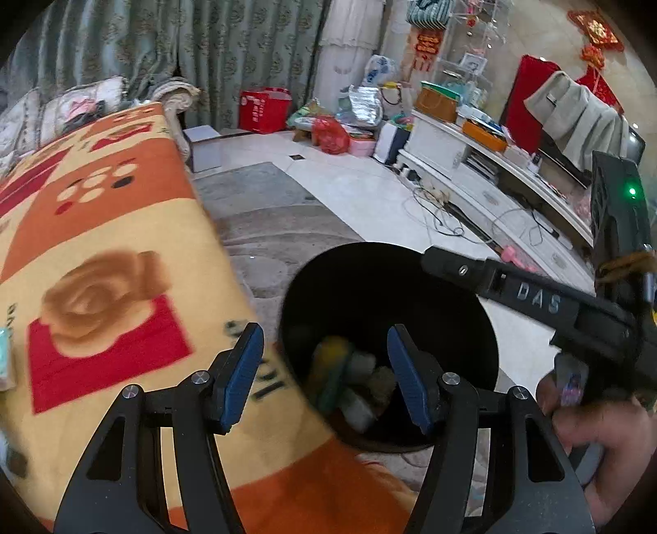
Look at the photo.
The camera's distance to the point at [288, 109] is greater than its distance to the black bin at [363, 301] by 161 cm.
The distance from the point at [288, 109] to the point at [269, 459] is 235 cm.
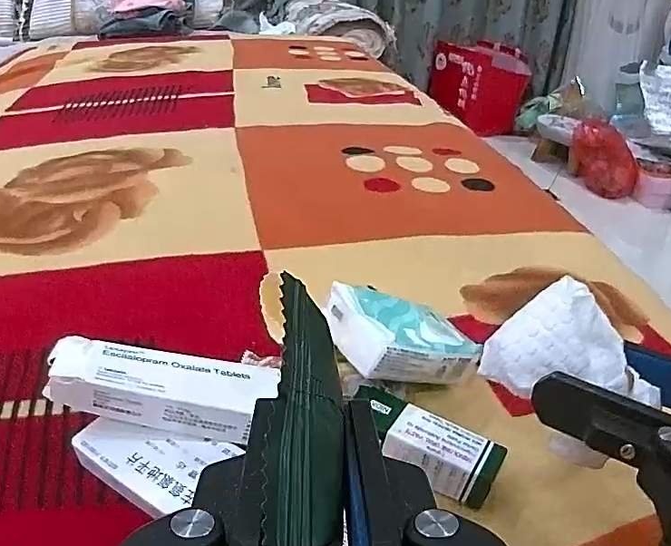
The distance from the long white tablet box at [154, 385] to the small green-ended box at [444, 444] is 13 cm.
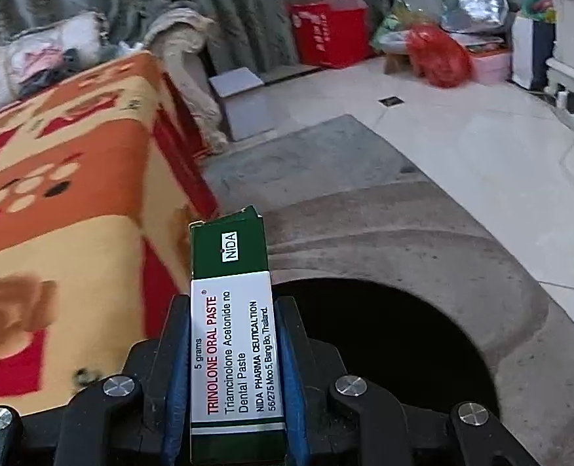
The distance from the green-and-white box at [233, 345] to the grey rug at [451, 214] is 99 cm.
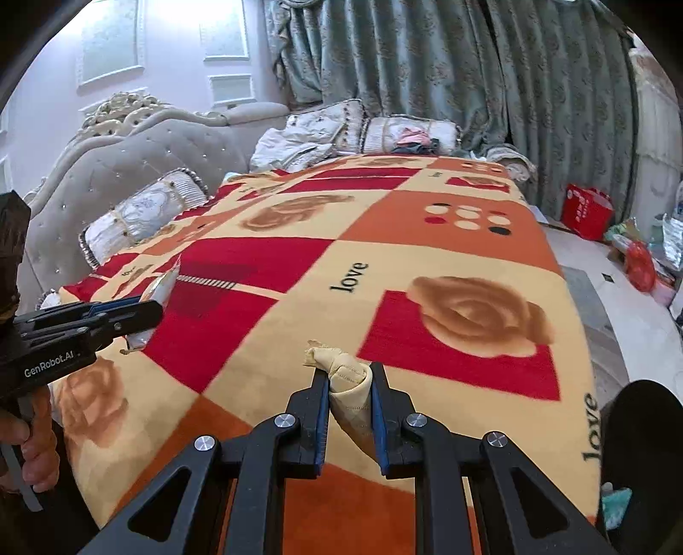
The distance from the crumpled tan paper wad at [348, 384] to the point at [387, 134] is 174 cm.
